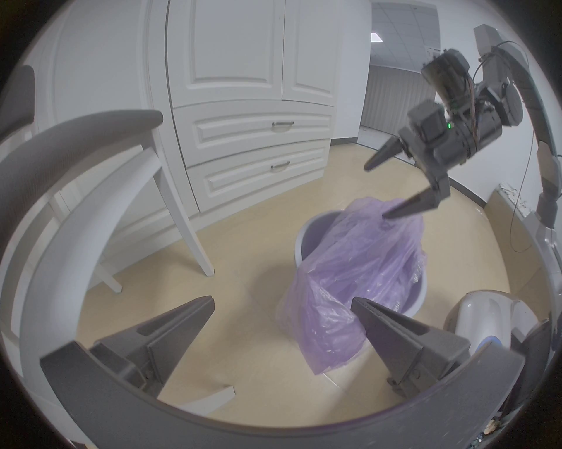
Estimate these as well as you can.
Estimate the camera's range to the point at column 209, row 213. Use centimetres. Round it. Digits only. 57
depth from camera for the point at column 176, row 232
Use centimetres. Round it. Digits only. 52
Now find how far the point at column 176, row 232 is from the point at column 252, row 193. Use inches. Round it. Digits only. 14
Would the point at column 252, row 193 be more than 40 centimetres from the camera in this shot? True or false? true
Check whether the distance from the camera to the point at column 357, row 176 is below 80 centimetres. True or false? false
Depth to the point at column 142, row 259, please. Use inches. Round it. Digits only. 18
